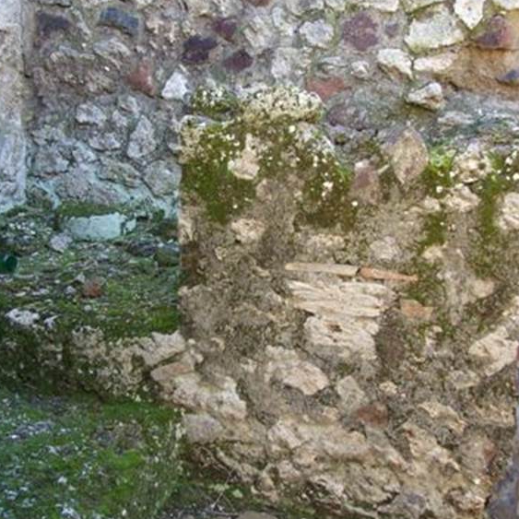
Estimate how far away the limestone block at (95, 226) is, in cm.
387.1
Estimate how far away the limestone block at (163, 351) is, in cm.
277.5
